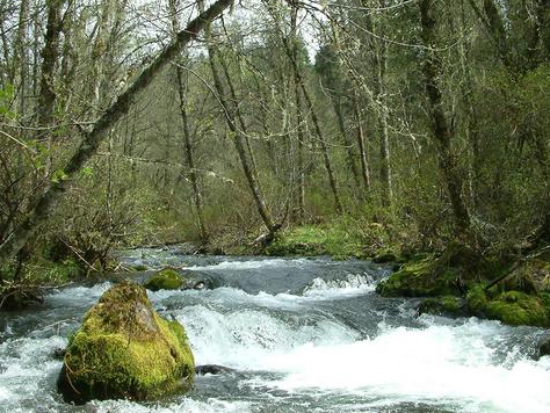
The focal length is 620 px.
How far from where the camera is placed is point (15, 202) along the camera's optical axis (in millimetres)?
7841

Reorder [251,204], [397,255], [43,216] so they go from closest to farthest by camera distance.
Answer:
[43,216] → [397,255] → [251,204]

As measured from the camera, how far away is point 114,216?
42.1 ft

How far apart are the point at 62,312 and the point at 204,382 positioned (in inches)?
157

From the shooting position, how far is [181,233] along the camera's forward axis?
21403 millimetres

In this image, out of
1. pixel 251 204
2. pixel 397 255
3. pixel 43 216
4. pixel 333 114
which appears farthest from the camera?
pixel 333 114

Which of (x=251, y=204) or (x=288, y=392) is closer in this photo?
(x=288, y=392)

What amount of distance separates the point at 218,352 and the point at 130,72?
4.50m

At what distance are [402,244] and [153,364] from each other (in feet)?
29.3

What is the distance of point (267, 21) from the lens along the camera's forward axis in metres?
4.32

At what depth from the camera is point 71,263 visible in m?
11.8

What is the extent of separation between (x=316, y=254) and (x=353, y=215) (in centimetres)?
181

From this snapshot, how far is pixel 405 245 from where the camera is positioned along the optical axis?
548 inches

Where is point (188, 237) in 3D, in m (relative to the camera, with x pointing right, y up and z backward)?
(-2.95, -1.05, -21.00)

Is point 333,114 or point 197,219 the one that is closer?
point 197,219

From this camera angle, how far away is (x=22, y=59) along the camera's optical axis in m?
10.3

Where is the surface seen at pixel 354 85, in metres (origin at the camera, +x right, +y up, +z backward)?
(0.51, 0.78, -4.02)

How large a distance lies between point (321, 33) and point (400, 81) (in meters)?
13.9

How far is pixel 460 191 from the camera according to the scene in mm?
11150

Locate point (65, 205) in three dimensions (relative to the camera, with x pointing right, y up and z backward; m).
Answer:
(-3.58, 0.01, -10.46)

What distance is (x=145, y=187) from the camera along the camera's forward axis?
14.3 metres

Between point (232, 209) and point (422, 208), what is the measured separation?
856 centimetres
